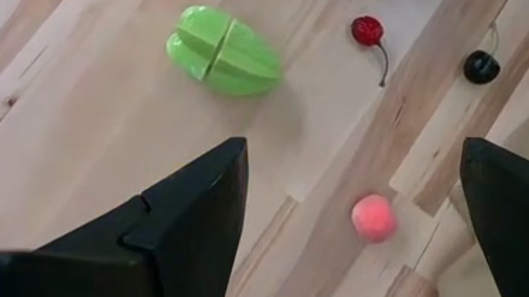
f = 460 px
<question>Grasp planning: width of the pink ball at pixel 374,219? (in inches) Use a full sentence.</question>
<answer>The breadth of the pink ball at pixel 374,219 is about 1.1in.</answer>
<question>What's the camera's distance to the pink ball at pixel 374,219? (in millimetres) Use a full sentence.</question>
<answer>The distance from the camera to the pink ball at pixel 374,219 is 316mm.</answer>
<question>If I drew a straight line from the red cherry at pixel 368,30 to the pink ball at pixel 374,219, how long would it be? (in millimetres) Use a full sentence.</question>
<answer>The distance from the red cherry at pixel 368,30 to the pink ball at pixel 374,219 is 136mm.</answer>
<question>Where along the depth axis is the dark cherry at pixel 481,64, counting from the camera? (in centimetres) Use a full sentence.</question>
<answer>The distance between the lens and the dark cherry at pixel 481,64 is 34.6cm.</answer>
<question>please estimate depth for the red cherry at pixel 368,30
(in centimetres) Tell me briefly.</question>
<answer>The depth of the red cherry at pixel 368,30 is 34.0cm.</answer>
